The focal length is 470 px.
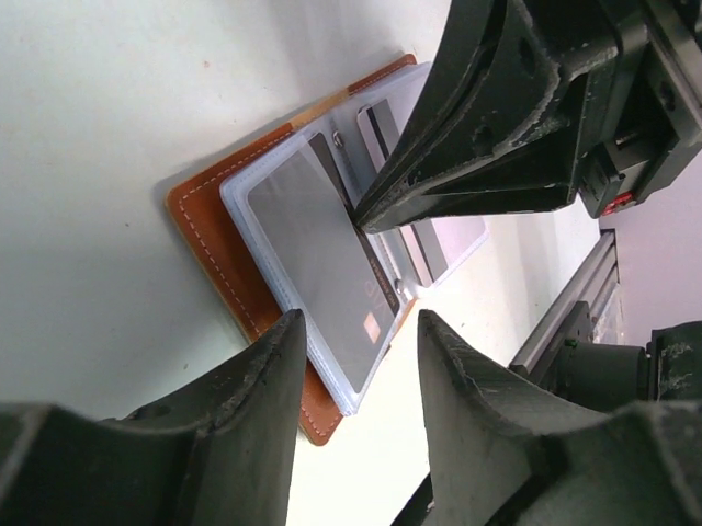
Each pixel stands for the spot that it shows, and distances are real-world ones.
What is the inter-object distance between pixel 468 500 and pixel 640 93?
10.7 centimetres

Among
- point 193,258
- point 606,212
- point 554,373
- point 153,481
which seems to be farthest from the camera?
point 554,373

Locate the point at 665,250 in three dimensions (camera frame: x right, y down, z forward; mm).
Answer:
(412, -17, 600)

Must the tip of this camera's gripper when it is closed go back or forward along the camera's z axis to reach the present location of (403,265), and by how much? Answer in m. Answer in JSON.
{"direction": "forward", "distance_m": 0.063}

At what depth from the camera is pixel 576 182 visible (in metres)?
0.15

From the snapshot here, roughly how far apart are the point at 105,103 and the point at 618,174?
0.14 m

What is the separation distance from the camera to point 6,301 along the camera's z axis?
106mm

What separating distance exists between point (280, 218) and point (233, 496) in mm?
98

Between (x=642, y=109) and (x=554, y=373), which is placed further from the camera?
(x=554, y=373)

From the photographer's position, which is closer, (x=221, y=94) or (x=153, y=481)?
(x=153, y=481)

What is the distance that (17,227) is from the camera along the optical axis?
0.353ft

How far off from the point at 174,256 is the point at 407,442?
14.9 cm

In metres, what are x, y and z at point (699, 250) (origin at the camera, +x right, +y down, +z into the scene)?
(0.440, -0.016, 0.577)

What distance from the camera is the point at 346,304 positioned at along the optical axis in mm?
176

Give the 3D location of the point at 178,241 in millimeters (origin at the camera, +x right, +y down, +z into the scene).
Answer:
(-50, -6, 138)

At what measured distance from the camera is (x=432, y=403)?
0.11 meters

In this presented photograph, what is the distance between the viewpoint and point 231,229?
0.480ft

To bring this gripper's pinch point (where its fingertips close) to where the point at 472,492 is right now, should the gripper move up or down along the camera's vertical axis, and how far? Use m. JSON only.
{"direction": "down", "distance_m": 0.017}

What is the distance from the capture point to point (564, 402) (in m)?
0.08

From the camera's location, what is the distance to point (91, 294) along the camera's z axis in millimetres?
119

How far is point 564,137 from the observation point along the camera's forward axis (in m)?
0.13

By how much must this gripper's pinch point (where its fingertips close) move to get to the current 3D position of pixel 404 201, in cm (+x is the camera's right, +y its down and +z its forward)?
(1.6, -4.0, 1.7)

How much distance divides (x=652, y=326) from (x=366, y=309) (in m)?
0.62

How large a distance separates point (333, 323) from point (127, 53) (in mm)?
104

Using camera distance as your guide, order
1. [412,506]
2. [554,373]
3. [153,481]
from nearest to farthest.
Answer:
[153,481] < [412,506] < [554,373]

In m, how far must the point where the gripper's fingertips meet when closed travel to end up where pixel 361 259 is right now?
0.04

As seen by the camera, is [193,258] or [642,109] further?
[193,258]
